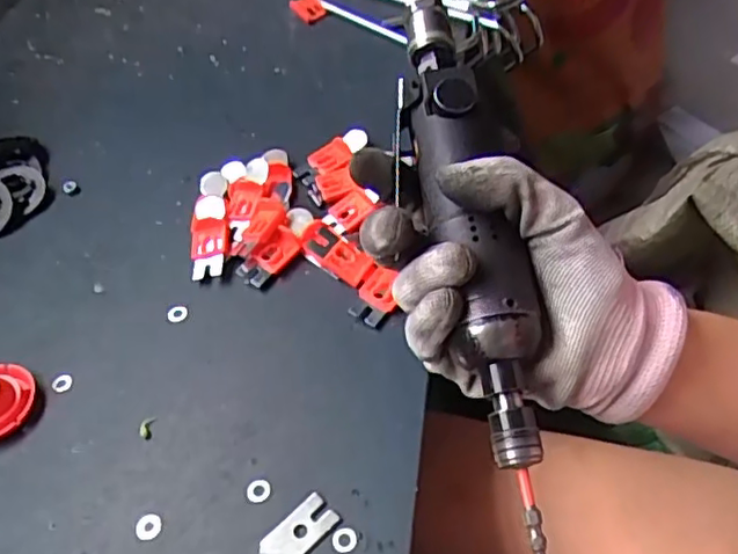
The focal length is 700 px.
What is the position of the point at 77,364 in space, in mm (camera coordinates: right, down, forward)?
(-181, 54, 438)

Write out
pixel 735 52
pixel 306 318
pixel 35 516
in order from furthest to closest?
pixel 735 52
pixel 306 318
pixel 35 516

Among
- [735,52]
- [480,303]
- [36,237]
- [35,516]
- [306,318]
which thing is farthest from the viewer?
[735,52]

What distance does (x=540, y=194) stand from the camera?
275 millimetres

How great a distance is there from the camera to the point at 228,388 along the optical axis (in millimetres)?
411

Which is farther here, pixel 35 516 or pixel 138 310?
pixel 138 310

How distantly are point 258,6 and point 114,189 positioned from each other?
0.975ft

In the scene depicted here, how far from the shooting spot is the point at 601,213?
1248 mm

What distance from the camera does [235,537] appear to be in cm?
35.5

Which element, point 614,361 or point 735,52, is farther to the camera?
point 735,52

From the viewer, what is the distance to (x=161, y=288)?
1.556ft

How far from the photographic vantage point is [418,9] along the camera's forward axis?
1.100 feet

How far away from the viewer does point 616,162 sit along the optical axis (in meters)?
1.156

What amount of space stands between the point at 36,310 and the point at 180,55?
31.3cm

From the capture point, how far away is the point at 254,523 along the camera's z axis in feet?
1.175

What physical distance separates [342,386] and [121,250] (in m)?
0.208

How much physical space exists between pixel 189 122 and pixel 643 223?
0.431 metres

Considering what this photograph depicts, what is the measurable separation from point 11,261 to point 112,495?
218 mm

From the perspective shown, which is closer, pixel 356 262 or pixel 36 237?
pixel 356 262

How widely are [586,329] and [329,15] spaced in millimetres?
507

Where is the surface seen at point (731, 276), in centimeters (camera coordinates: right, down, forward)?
(40.0, -0.1, 75.8)

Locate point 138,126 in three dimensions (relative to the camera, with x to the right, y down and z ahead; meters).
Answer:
(-0.199, -0.130, 0.612)

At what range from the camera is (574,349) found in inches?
10.85
